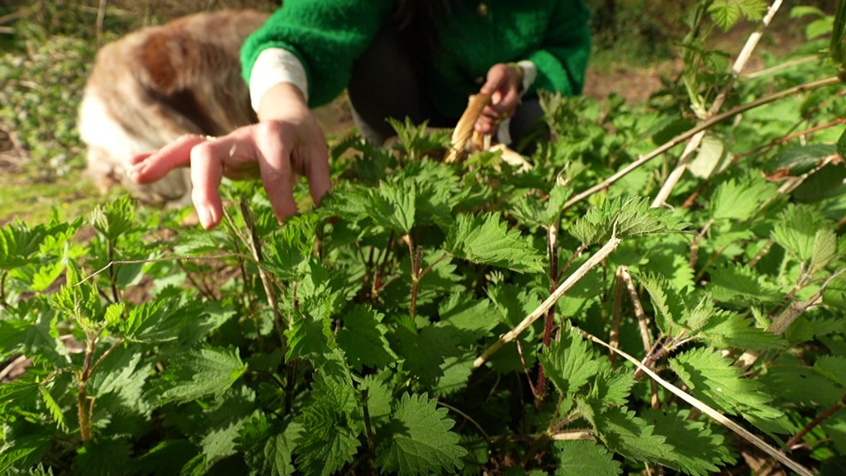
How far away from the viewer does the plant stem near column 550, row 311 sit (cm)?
That's 35 cm.
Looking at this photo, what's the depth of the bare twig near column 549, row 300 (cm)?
About 33 cm.
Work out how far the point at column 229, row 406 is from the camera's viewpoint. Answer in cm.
Looks like 37 cm.
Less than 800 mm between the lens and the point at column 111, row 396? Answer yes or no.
yes
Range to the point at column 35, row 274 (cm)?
44 cm or so.
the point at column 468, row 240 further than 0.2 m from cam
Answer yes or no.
yes
